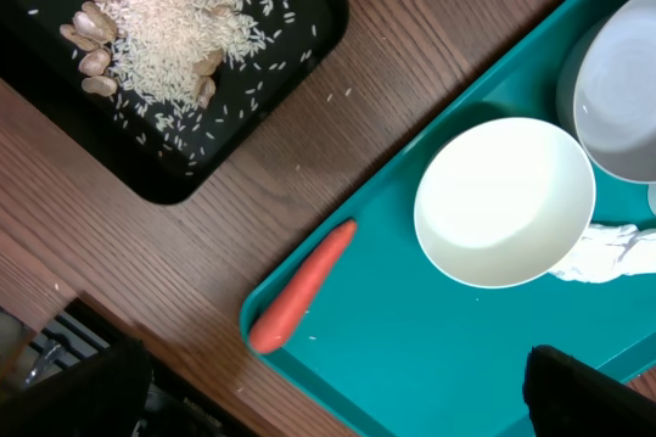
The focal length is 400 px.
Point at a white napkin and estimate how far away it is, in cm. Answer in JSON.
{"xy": [617, 251], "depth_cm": 30.8}
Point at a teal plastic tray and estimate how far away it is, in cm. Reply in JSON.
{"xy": [411, 363], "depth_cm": 36.6}
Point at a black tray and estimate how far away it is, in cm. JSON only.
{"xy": [13, 38], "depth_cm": 26.5}
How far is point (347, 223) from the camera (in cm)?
30.5
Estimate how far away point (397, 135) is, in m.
0.29
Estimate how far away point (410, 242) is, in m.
0.32
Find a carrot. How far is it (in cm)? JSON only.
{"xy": [276, 324], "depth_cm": 31.6}
